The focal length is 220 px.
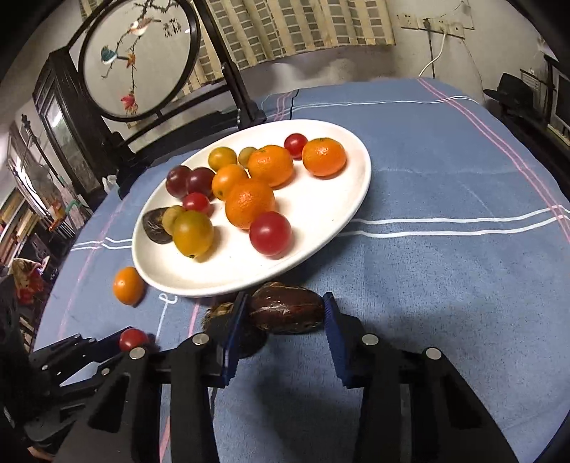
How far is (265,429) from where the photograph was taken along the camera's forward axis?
3.68 inches

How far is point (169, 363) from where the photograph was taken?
65 millimetres

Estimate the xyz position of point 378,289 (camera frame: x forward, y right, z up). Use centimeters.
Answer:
(13.1, 6.0, -3.0)

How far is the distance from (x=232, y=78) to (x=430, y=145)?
30.9 cm

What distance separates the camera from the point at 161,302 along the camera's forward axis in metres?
0.176

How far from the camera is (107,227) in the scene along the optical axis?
1.079ft

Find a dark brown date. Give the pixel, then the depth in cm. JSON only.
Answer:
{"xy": [285, 309], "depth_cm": 10.6}

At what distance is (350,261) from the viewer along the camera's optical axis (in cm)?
15.1

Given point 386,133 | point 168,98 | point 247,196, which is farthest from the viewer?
point 168,98

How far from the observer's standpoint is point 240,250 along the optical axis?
0.180 metres

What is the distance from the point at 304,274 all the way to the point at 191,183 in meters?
0.161

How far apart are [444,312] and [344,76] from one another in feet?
3.408

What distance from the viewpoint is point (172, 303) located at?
172mm

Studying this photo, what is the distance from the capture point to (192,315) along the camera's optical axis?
0.159 m

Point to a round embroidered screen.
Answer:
(139,57)

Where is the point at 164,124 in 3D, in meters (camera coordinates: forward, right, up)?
(1.031, -0.730, 0.705)

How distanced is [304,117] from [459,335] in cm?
38.2

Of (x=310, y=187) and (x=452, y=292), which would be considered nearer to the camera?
(x=452, y=292)

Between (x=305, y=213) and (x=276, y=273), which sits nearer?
(x=276, y=273)
